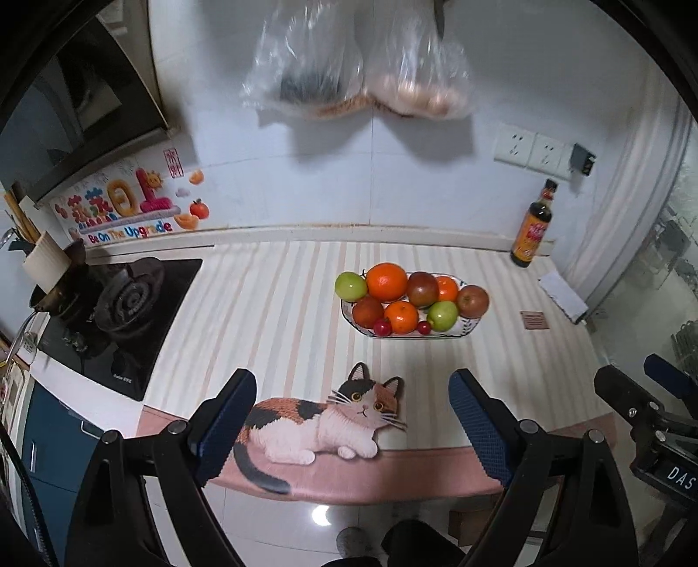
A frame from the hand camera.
Prompt: What distance separates the spot at pixel column 412, row 189 from the spot at pixel column 528, row 165 in mm?
Response: 280

Prompt: Can you tell if the spot at pixel column 205, row 411 is more than 140 mm away from the camera? Reply YES or NO.
Response: NO.

Prompt: What's the z-distance of the spot at pixel column 412, row 189 from the camera in mm?
Response: 540

Prompt: how far the spot at pixel column 423, row 450 from the spot at pixel column 520, row 369
Answer in mm.
Response: 242

Prompt: What's the camera depth reading for the spot at pixel column 520, row 369 in mm?
Response: 420

Prompt: Need to know the nearer one: the spot at pixel column 423, row 450 or the spot at pixel column 518, row 303.
Response: spot at pixel column 423, row 450

Prompt: How far back from the lens is the spot at pixel column 277, row 202 in mm?
Response: 580

